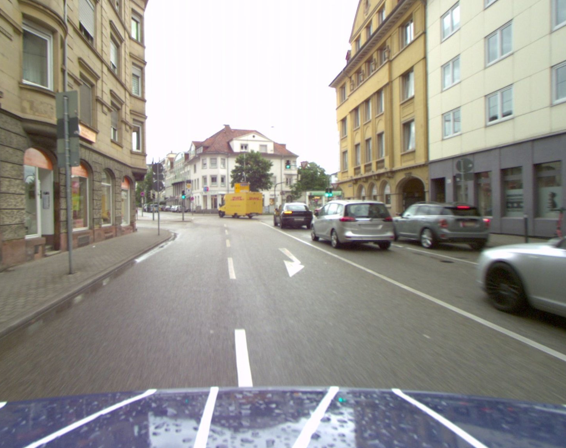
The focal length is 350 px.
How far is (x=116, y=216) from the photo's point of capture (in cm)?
1594

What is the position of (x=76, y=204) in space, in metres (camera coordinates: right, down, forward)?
(-7.88, -0.72, 12.20)

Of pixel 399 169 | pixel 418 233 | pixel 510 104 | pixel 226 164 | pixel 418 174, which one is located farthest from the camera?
pixel 226 164

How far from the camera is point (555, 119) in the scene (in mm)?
14326

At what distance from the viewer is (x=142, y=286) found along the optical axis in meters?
7.12

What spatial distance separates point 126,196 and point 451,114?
17945mm

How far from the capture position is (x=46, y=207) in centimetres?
997

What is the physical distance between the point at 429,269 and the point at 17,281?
9.65m

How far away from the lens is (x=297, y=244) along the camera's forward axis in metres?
14.4

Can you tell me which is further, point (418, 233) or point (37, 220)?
point (418, 233)

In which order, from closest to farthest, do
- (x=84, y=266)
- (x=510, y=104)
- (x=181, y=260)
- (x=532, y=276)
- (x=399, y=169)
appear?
1. (x=532, y=276)
2. (x=84, y=266)
3. (x=181, y=260)
4. (x=510, y=104)
5. (x=399, y=169)

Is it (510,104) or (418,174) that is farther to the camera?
(418,174)

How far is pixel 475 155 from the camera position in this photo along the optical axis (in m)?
18.3

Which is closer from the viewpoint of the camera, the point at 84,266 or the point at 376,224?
the point at 84,266

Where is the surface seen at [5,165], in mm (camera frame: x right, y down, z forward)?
(-6657, -1399, 7340)

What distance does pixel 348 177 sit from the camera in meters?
35.2

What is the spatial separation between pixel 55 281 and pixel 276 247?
8.00m

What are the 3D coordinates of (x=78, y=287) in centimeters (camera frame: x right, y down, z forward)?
(-420, 130, 661)

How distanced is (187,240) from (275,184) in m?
54.4

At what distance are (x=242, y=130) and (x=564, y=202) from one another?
64.2 meters

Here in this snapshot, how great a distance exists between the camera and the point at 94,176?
42.6ft

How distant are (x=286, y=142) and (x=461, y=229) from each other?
7042cm

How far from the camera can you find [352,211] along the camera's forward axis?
455 inches
